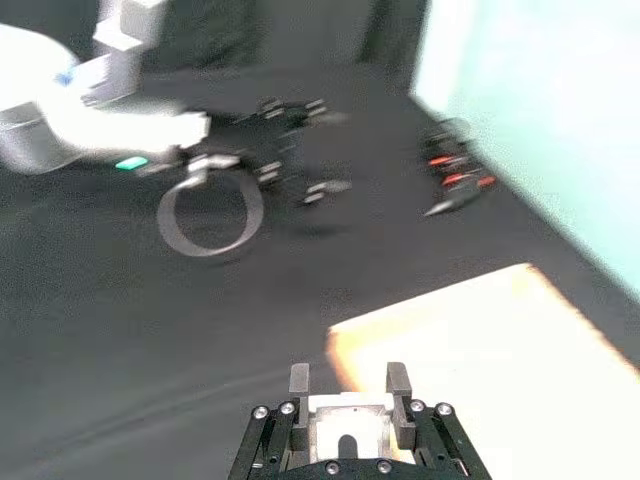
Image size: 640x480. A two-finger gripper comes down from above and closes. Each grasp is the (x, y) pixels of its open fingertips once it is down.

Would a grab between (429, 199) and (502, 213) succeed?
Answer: No

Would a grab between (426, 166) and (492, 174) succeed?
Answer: Yes

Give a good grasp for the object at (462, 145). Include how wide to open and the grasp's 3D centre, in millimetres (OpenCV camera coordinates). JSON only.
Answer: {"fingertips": [[426, 166], [493, 176]], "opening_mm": 90, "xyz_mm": [186, -92, 520]}

